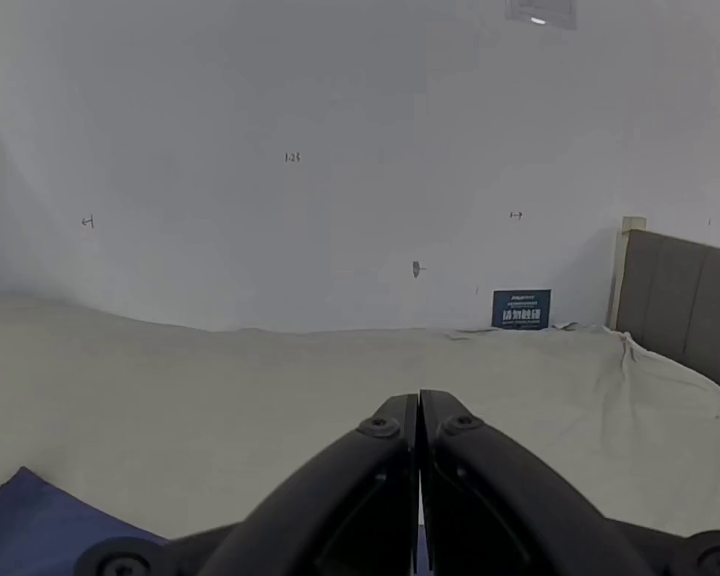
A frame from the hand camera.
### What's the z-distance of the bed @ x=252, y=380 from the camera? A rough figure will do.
Approximately 84 cm

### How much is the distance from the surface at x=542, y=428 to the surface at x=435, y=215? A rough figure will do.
Approximately 62 cm

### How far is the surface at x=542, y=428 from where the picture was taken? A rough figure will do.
Approximately 65 cm

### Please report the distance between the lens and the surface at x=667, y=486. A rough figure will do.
Approximately 45 cm

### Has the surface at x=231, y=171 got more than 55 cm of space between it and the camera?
Yes

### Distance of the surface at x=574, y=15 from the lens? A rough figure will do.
Approximately 92 cm

